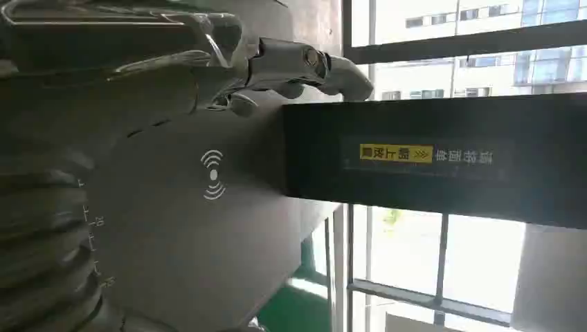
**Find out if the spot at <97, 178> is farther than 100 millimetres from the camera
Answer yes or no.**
yes

